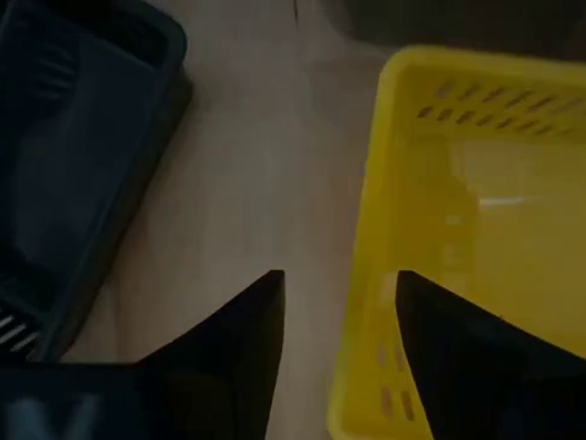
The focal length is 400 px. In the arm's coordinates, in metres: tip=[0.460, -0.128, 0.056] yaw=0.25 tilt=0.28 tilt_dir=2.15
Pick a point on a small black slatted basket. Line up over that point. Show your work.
Small black slatted basket: at (55, 86)
Where the gripper would land: (348, 290)
Error right in the image ~ -0.121 m
Error up in the image ~ 0.072 m
Image right, in the arm's axes = (cos(yaw), sin(yaw)) = (cos(0.25), sin(0.25)) = (0.969, 0.247)
Image up, in the arm's axes = (-sin(yaw), cos(yaw)) = (-0.247, 0.969)
Move = error right * image right + error up * image up = -0.121 * (0.969, 0.247) + 0.072 * (-0.247, 0.969) = (-0.135, 0.040) m
Target = tip + move = (0.460, -0.128) + (-0.135, 0.040) = (0.325, -0.088) m
Distance to move = sqrt((-0.135)**2 + 0.040**2) = 0.141 m
Lined up to begin with (within 0.02 m)? 0.141 >= 0.02, so no
